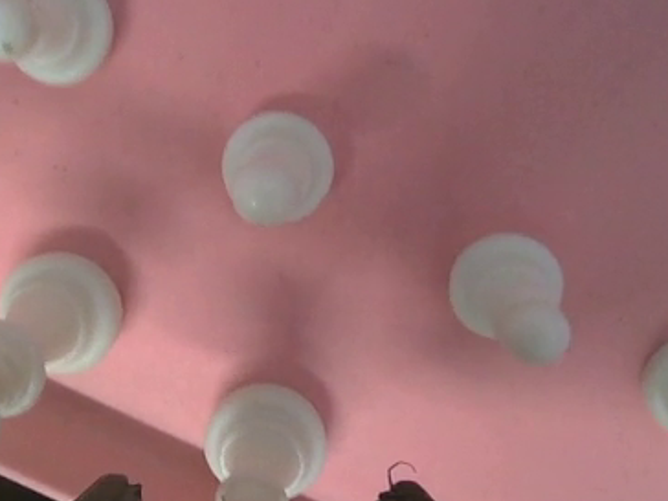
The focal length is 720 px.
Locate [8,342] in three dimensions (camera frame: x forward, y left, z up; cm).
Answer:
(8.7, 4.1, -1.2)

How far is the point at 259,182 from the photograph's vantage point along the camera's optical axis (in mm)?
85

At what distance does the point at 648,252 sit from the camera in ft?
0.358

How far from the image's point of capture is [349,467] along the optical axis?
0.395 ft

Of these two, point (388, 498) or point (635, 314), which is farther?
point (635, 314)

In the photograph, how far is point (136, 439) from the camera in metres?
0.117

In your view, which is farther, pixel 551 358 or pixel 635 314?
pixel 635 314

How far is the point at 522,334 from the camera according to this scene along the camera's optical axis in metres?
0.090

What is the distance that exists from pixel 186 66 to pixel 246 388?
0.051m

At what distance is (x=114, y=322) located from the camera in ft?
0.360

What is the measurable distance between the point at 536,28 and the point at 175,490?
0.089m

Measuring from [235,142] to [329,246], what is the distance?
2.1cm

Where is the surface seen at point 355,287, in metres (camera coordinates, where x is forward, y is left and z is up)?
(0.111, -0.003, -0.006)

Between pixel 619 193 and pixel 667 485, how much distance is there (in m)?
0.049

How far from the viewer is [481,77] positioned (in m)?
0.103

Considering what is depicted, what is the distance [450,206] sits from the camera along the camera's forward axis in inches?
4.24

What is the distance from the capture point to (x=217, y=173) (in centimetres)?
10.7

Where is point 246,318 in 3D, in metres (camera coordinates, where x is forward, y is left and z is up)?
(0.113, 0.014, -0.011)

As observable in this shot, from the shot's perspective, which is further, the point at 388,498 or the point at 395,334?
the point at 395,334

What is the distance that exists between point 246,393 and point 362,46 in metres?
0.055

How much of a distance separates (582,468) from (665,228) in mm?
41
